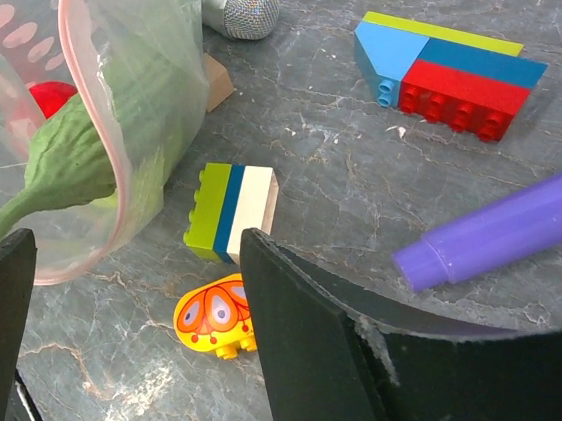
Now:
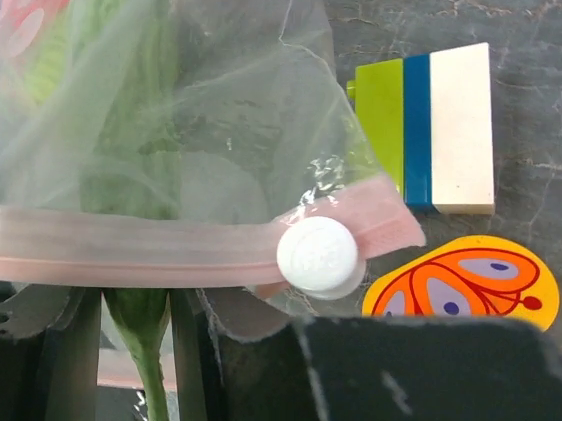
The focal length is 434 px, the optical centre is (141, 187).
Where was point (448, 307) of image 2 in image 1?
[219, 313]
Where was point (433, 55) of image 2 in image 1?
[247, 167]
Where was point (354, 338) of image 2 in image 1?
on the gripper
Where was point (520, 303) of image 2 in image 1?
hidden
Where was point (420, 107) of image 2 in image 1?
[233, 196]
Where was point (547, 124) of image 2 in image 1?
[297, 223]
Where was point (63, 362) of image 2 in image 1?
on the gripper
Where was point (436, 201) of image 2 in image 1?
[228, 252]
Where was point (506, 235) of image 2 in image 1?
hidden
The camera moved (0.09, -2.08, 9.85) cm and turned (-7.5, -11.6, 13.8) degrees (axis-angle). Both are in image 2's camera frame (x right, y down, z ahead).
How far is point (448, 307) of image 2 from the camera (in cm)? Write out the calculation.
Match in image 1: (219, 313)
Lens distortion: small
Corrected for the turn = (219, 313) rotated by (7.5, 11.6, -13.8) degrees = (333, 226)
Parallax in x = 333 - 448 = -115 px
Pixels from centre = 333 - 141 = 192 px
Depth = (focal length * move right - pixels from centre * move ahead) / parallax = (434 * 0.09 - 192 * 9.85) / (-115) = (39.06 - 1891.2) / (-115) = -1852.14 / (-115) = 16.1 cm
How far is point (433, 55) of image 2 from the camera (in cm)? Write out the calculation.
Match in image 1: (247, 167)
Lens distortion: small
Corrected for the turn = (247, 167) rotated by (7.5, 11.6, -13.8) degrees = (333, 68)
Parallax in x = 333 - 433 = -100 px
Pixels from centre = 333 - 141 = 192 px
Depth = (focal length * move right - pixels from centre * move ahead) / parallax = (434 * 0.09 - 192 * 9.85) / (-100) = (39.06 - 1891.2) / (-100) = -1852.14 / (-100) = 18.5 cm
